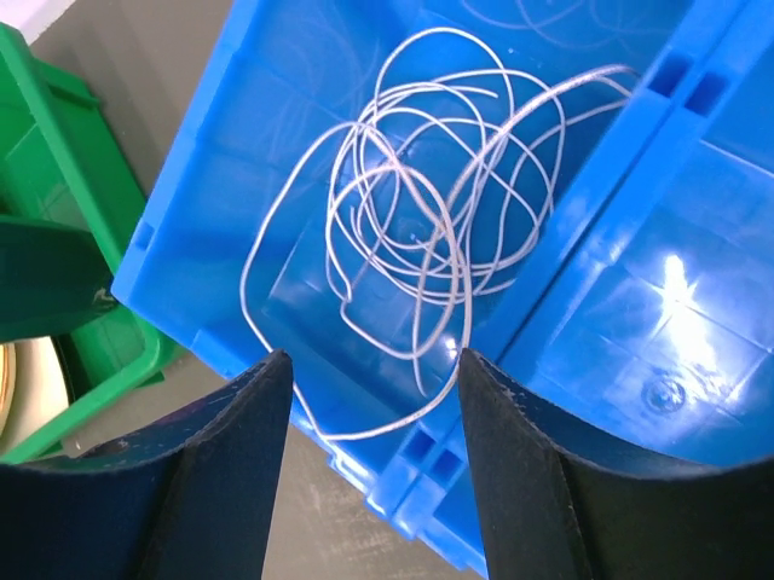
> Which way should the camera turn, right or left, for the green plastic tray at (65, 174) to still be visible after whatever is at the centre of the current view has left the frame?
left
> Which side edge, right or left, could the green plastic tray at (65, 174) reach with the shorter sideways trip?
left
